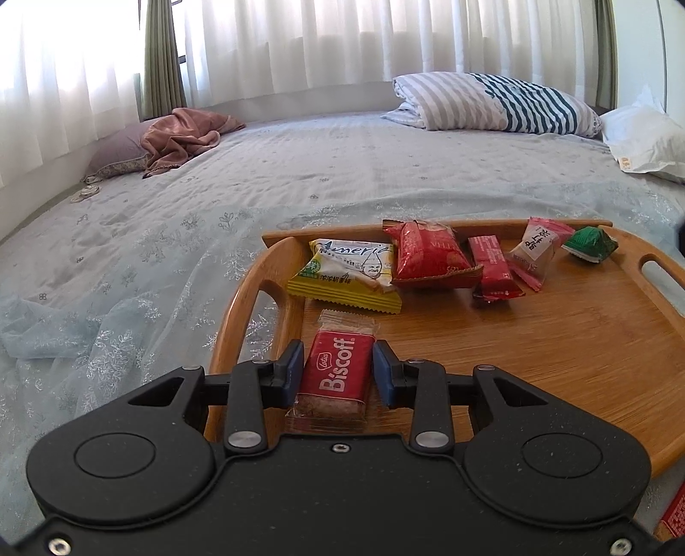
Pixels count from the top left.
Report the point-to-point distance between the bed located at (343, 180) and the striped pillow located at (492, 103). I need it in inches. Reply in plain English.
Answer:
Somewhere around 31.5 in.
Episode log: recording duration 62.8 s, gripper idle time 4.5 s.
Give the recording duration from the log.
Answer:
62.8 s
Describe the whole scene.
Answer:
A wooden tray holding several wrapped snacks rests on a bed with a pale, patterned cover, with black gripper jaws in the foreground around a packet. Pillows and a crumpled pinkish cloth lie farther back on the bed. Sheer white curtains hang behind it.
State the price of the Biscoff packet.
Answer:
Can't tell from the photo
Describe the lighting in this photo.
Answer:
Daylight through sheer curtains, with a dimmer foreground
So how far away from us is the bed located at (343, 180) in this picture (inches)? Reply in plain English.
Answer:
About 18.5 in.
